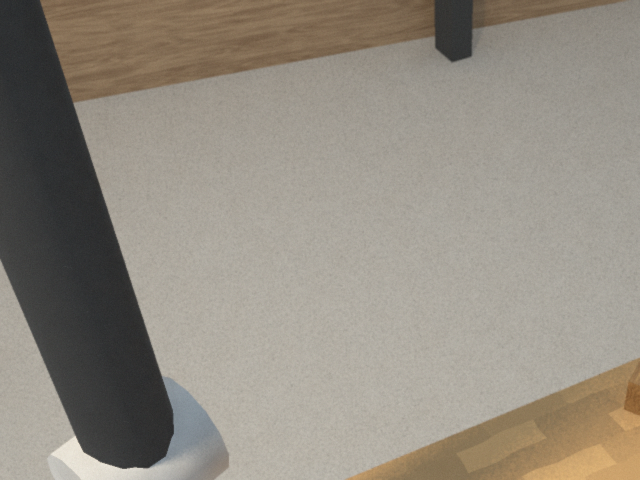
Query: Tell me how far into the scene the spot at pixel (348,213) sits, measured from the camera. Tell me briefly.
Result: Roughly 2.3 meters from the viewpoint.
Query: Between the spot at pixel (566,34) and the spot at pixel (144,445), which is further from where the shot was taken? Tell me briefly.
Result: The spot at pixel (566,34) is further away.
Query: How much larger is the depth of the spot at pixel (72,90) than that of the spot at pixel (166,363)? Tell me briefly.
Result: My estimate is 0.8 meters.
Query: What depth does the camera see the spot at pixel (108,313) at? Tell me briefly.
Result: Roughly 0.4 meters.
Query: Camera distance of the spot at pixel (29,173)? Tell me briefly.
Result: The depth is 0.3 meters.
